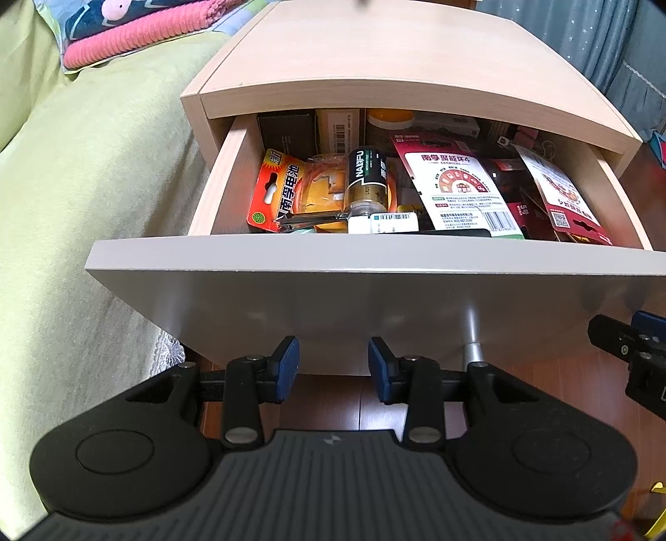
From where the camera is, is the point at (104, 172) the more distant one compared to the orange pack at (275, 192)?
Yes.
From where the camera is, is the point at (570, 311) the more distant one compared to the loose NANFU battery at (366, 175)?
No.
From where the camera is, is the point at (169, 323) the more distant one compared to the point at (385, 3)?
No.
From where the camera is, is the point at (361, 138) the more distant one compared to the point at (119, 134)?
No.
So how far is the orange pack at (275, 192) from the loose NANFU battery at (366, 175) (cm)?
6.4 centimeters.
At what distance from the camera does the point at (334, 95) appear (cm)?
17.0 centimeters.
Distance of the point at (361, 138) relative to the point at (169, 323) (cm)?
18.2 centimeters.
